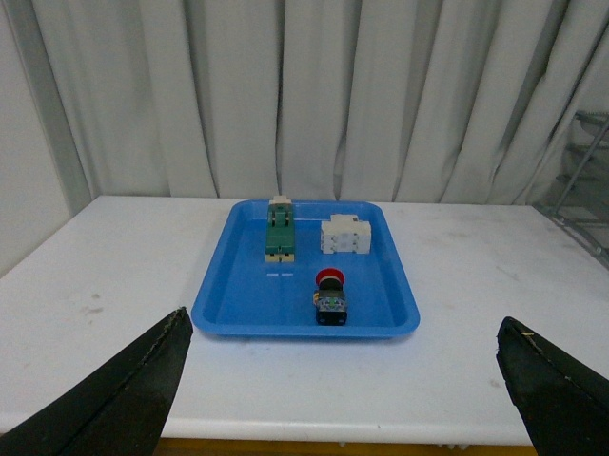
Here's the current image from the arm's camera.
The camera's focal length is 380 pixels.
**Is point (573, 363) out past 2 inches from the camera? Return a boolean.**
true

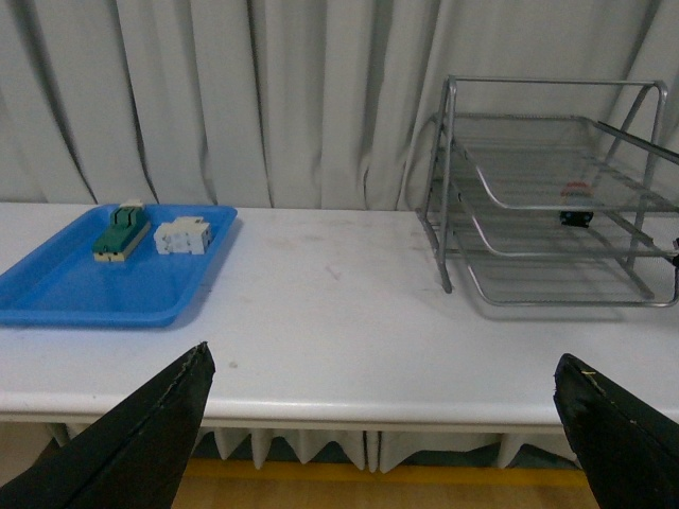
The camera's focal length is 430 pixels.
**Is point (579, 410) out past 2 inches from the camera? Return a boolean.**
true

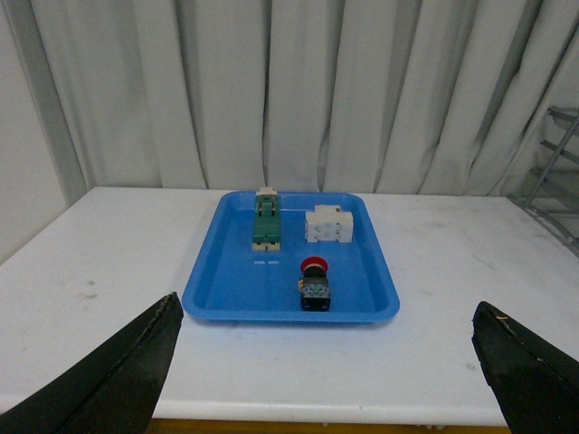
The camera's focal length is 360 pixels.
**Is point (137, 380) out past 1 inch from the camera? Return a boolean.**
true

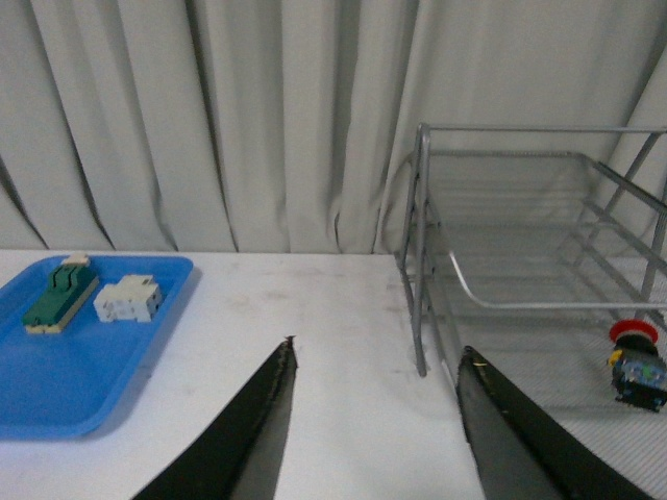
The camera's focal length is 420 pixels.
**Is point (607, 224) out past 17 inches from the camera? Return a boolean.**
true

